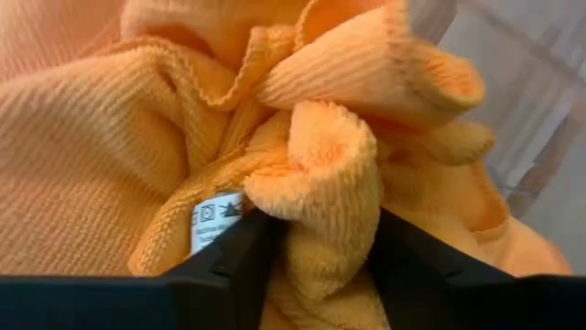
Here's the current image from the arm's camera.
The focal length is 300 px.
deeper object, the point at (118, 174) vs the point at (364, 158) - the point at (118, 174)
straight-line distance the point at (364, 158) to the point at (417, 295) - 0.03 meters
the point at (272, 197) depth from viewpoint - 0.08 meters
